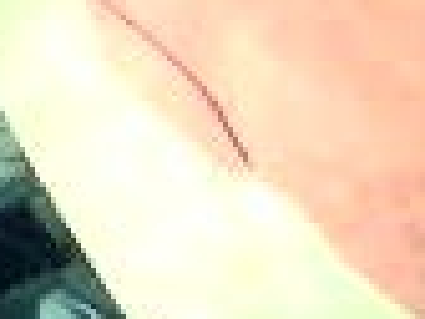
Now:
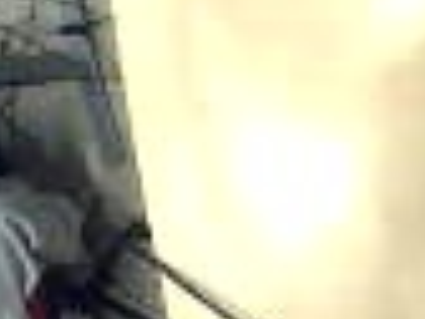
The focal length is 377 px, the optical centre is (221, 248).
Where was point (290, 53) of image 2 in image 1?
[140, 180]
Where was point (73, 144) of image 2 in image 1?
hidden
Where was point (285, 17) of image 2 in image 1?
[126, 157]
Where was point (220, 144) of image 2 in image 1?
[134, 249]
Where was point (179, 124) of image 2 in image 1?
[108, 242]
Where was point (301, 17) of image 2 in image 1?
[133, 155]
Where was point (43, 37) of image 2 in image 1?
hidden
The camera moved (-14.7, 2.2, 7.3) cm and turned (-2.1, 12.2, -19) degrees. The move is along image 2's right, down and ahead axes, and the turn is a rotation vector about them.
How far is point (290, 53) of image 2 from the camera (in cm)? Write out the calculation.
In image 1: (140, 180)
Lens distortion: too large to triangulate
Depth by eye ~ 21.0 cm
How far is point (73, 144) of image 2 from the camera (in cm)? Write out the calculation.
In image 1: hidden, so can't triangulate
Depth by eye ~ 135.0 cm
